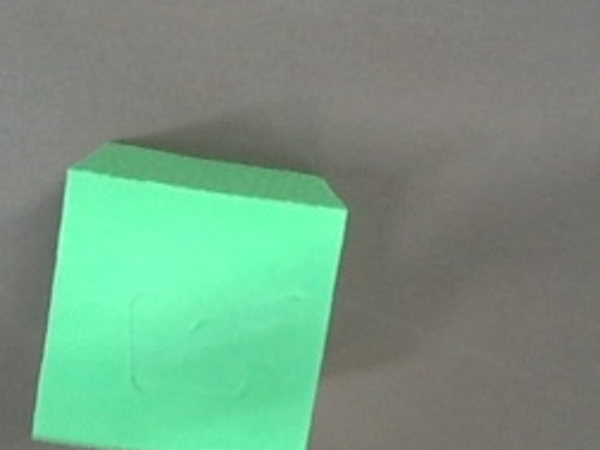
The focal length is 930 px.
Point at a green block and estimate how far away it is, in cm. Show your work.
Location: (189, 308)
Edge pixels: (52, 288), (327, 328)
Size in pixels = sqrt((327 - 52)**2 + (328 - 288)**2) = 278 px
Actual size ~ 5.9 cm
Depth = focal length * actual size / size in pixels = 930 * 5.9 / 278 = 19.7 cm
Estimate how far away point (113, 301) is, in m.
0.195
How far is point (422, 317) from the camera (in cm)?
26.3
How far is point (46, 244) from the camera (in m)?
0.253
